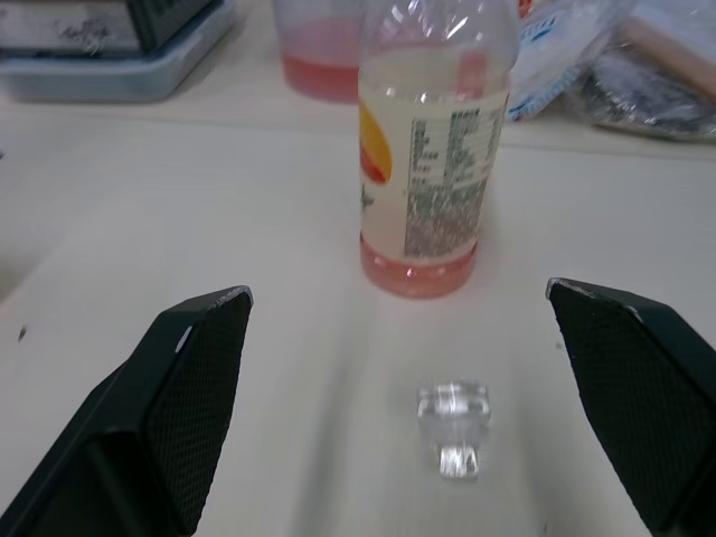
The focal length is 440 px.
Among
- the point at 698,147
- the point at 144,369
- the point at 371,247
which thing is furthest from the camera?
the point at 698,147

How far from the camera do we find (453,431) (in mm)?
171

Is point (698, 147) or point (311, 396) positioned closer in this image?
point (311, 396)

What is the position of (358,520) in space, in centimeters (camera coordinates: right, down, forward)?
(0.0, 9.0, 15.2)

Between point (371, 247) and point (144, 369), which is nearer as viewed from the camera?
point (144, 369)

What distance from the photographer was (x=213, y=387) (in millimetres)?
77

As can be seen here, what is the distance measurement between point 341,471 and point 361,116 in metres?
0.137

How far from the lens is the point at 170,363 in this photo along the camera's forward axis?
0.210ft

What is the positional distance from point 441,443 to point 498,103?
0.131 meters

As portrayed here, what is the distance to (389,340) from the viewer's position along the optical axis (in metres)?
0.209

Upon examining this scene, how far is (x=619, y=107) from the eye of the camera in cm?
33.1

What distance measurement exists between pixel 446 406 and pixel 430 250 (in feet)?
0.221

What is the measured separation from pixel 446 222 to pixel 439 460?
0.312 feet

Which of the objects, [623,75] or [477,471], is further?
[623,75]

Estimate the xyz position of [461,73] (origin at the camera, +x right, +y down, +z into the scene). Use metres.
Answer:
(0.035, -0.065, 0.151)

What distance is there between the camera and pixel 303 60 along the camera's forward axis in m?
0.372

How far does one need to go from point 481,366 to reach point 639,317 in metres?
0.129

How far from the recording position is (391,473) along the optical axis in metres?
0.163

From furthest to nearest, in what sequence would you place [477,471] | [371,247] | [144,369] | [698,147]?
[698,147], [371,247], [477,471], [144,369]

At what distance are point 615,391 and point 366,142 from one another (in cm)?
13.1

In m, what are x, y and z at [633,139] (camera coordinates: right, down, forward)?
(0.214, -0.095, 0.341)

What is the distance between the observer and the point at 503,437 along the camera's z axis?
0.167m

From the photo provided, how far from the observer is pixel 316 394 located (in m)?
0.188
